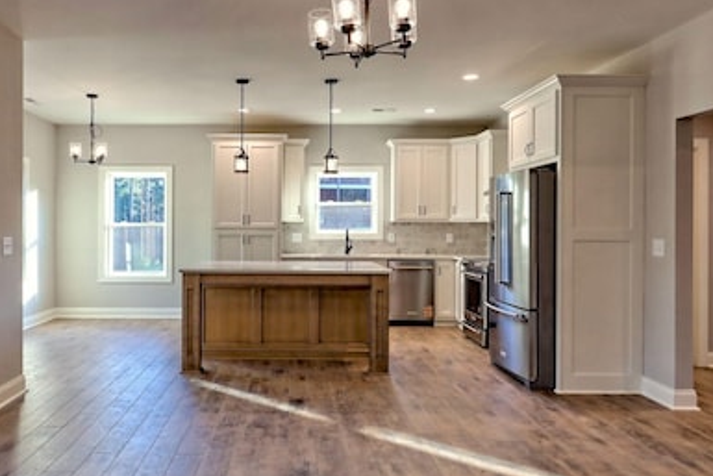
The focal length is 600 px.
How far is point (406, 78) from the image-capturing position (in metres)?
5.70

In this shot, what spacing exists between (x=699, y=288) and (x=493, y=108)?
9.31 ft

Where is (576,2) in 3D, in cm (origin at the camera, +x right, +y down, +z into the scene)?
(134, -145, 386)

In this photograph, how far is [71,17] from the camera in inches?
148

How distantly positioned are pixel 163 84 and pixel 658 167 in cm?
429

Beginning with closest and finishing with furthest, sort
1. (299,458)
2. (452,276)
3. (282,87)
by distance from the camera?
(299,458) → (282,87) → (452,276)

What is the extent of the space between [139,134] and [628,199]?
236 inches

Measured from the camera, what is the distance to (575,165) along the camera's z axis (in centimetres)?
479

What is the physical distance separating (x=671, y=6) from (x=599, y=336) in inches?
93.3

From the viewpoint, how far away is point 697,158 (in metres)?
5.77

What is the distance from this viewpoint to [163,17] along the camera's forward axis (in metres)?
3.81

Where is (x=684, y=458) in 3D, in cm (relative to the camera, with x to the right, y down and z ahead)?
(177, 120, 353)

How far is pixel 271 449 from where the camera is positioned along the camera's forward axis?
3368 mm

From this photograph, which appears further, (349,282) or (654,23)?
(349,282)

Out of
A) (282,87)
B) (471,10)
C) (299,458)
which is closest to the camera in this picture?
(299,458)

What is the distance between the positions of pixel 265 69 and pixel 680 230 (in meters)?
3.44

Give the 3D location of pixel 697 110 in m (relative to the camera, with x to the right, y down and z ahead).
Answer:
(2.25, -0.86, 4.29)

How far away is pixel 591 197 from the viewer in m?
4.82

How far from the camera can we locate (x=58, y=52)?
14.9 ft

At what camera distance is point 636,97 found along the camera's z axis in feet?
15.8

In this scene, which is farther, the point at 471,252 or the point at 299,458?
the point at 471,252

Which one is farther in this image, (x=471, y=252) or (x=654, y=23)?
(x=471, y=252)

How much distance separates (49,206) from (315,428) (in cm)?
568
